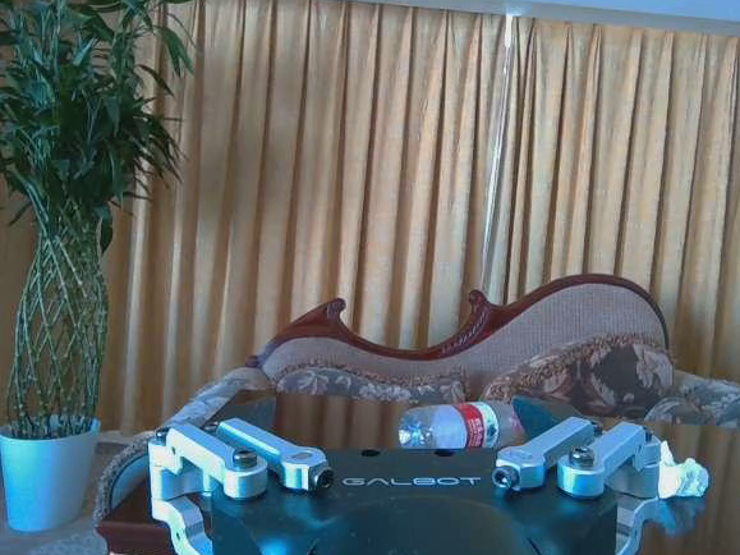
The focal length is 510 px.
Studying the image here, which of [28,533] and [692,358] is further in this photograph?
[692,358]

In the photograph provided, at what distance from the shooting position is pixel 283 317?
2.54 meters

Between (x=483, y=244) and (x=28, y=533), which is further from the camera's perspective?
(x=483, y=244)

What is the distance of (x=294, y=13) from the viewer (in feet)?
8.23

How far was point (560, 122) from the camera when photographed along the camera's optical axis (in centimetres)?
258.3

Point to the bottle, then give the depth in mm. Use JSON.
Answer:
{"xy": [460, 425], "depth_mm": 601}

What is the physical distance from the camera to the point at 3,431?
171.7cm

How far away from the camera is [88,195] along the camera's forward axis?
1830 mm

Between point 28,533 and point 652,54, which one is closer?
point 28,533

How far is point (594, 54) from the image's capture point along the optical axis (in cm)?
257.6

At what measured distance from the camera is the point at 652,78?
257.7 centimetres

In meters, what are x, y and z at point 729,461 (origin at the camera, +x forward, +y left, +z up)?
(0.668, -0.485, -0.248)

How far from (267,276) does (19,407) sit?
116.4 centimetres

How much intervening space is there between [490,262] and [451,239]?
0.749ft

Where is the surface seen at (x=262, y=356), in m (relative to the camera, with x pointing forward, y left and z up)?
(1.977, 0.422, -0.310)

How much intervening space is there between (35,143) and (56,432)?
41.22 inches

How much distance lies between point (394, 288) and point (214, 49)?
4.866 ft

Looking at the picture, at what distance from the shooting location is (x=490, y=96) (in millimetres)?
2531
